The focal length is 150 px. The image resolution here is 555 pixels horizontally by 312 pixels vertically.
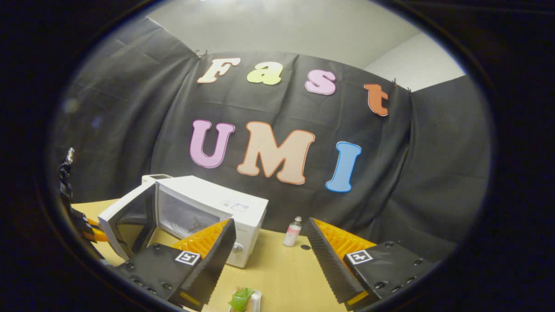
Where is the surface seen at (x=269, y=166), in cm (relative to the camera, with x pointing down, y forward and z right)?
(6.0, 75.5, -4.0)

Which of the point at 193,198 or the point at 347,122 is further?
the point at 347,122

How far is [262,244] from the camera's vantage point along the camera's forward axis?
58.3 centimetres

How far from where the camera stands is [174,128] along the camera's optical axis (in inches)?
30.95

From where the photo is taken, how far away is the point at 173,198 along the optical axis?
475 millimetres

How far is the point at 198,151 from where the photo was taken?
29.86 inches

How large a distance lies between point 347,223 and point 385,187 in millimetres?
348

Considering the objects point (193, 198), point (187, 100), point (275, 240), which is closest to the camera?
point (193, 198)

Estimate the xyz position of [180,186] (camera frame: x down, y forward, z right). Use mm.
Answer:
(132, 468, -373)

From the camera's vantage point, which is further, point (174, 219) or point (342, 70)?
point (342, 70)

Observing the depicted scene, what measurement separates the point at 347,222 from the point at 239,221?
69.6 centimetres

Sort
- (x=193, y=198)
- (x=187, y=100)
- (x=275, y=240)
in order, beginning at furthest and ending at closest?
(x=187, y=100)
(x=275, y=240)
(x=193, y=198)

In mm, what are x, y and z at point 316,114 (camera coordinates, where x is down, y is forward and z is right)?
(-260, 763, 218)

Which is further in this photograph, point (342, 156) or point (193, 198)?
point (342, 156)

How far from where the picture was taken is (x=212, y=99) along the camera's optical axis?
79.9 cm

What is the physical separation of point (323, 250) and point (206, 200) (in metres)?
0.452

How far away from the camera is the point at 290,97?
78.2 centimetres

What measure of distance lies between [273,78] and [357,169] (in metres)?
0.796

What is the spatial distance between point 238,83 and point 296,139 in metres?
0.549

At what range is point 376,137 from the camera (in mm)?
730

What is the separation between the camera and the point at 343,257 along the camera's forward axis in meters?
0.065

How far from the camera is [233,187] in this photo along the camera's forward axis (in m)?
0.759

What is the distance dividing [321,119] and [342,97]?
0.748ft
